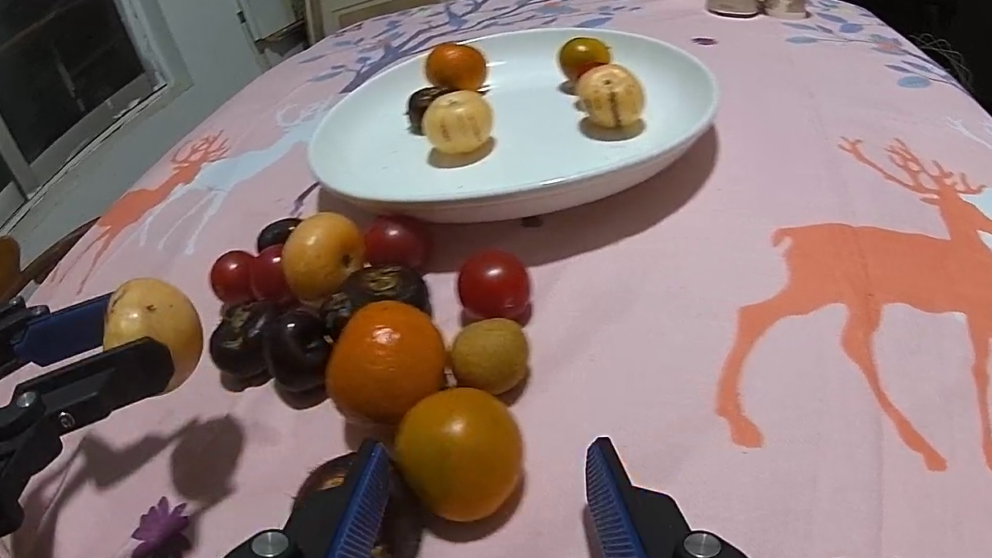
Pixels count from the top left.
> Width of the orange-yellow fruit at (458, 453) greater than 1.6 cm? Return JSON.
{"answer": true}
